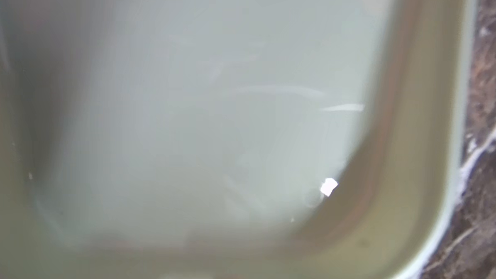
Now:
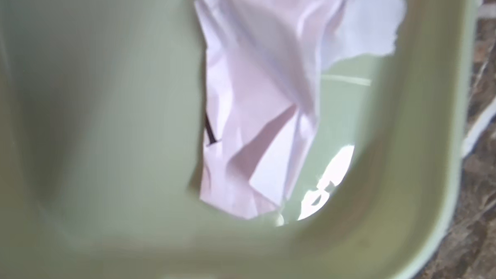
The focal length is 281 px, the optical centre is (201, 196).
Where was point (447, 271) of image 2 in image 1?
[468, 273]
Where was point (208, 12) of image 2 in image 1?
out of view
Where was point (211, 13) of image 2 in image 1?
out of view
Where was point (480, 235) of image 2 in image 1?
out of view
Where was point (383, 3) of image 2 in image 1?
out of view
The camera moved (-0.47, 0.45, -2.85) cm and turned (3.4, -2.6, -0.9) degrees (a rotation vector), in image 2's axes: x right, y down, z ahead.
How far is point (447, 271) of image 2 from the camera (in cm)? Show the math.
Match in image 1: (468, 273)
Lens distortion: small
Without the rotation = (468, 273) rotated by (-3.4, 2.6, 0.9) degrees = (498, 300)
Shift in x = 498 - 447 = 51 px
Pixels from centre = 498 - 201 = 297 px
Depth = (focal length * move right - pixels from centre * move ahead) / shift = (281 * (-0.47) - 297 * (-2.85)) / 51 = (-132.07 - (-846.45)) / 51 = 714.38 / 51 = 14.0 cm
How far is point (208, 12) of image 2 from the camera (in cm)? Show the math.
Match in image 1: out of view, so can't triangulate
Estimated depth: about 7.9 cm
